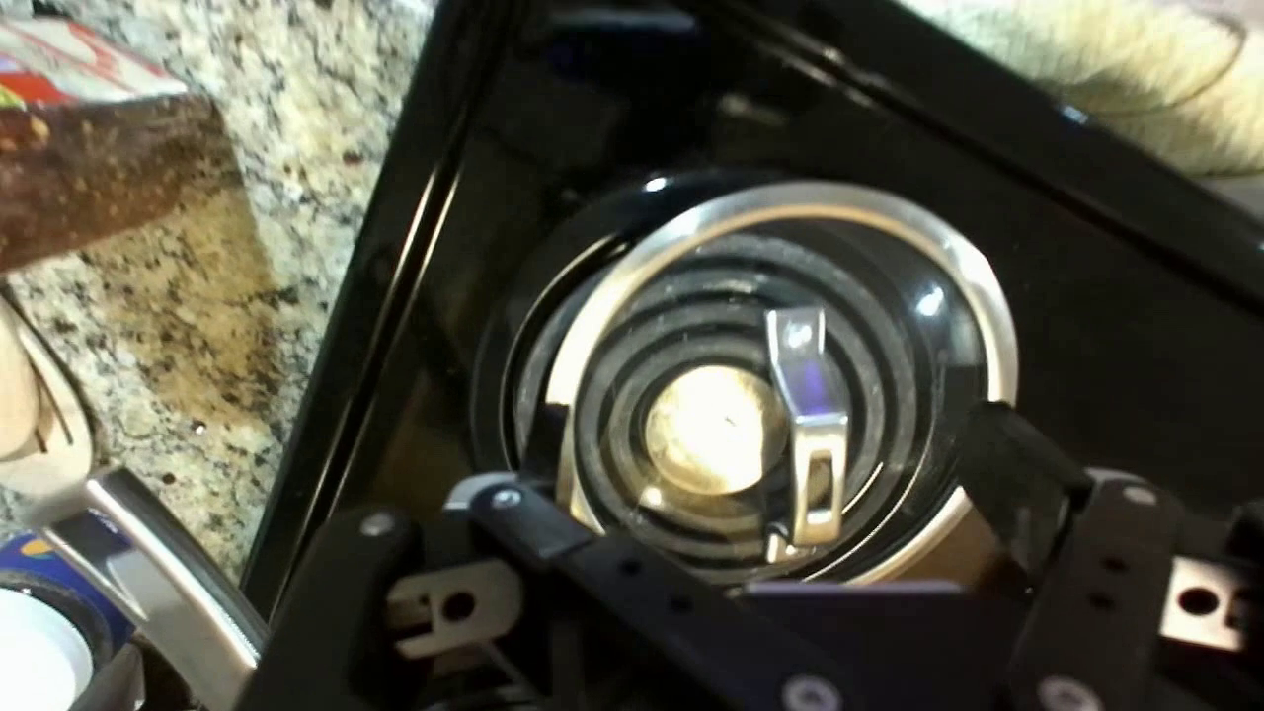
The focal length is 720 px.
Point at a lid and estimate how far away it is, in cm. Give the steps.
Location: (787, 342)
Endpoints: (585, 298), (945, 447)
Apparent span = √((945 − 585)² + (447 − 298)²) = 390 px
Physical span ≈ 14.7 cm
Distance from the camera = focal length × physical span ÷ apparent span = 720 × 14.7 ÷ 390 = 27.1 cm
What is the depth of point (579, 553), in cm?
9.5
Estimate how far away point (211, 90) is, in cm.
28.3
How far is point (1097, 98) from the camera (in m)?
0.30
